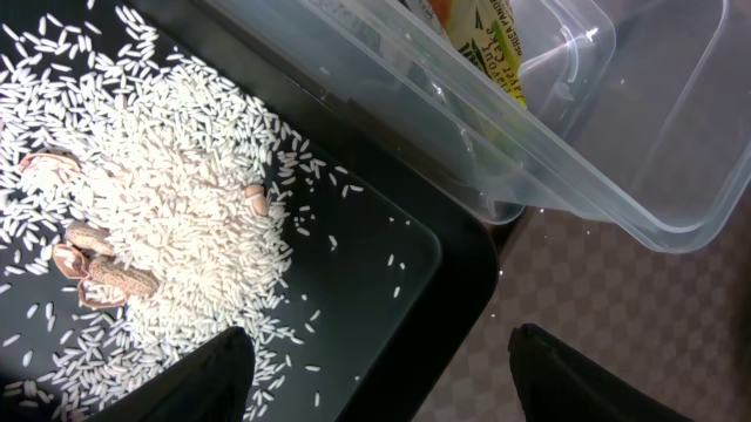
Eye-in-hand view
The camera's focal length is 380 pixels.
Question: How far am I from the black tray @ (387, 339), measured at the fingertips? Tell me briefly.
Answer: The black tray @ (387, 339) lies roughly 0.114 m from the fingertips.

